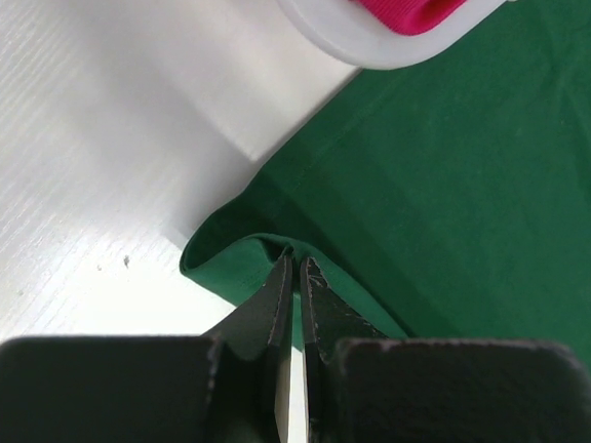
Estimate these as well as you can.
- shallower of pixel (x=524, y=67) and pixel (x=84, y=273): Pixel (x=84, y=273)
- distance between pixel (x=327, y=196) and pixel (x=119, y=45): 13 cm
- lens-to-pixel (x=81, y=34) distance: 17 cm
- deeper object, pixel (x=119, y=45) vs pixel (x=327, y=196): Pixel (x=327, y=196)
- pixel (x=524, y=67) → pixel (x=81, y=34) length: 25 cm
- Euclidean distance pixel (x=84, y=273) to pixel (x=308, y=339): 17 cm
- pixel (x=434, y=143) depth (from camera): 25 cm
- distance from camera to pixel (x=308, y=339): 8 cm
